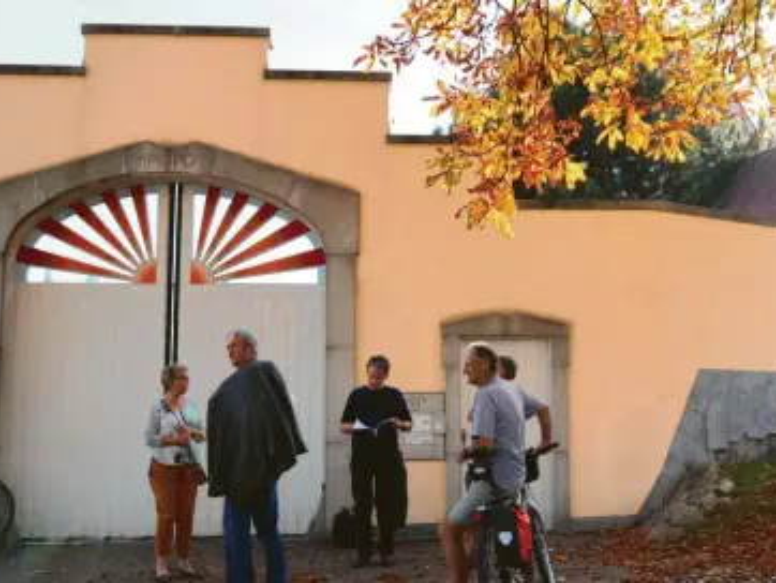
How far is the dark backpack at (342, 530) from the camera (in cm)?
1002.3
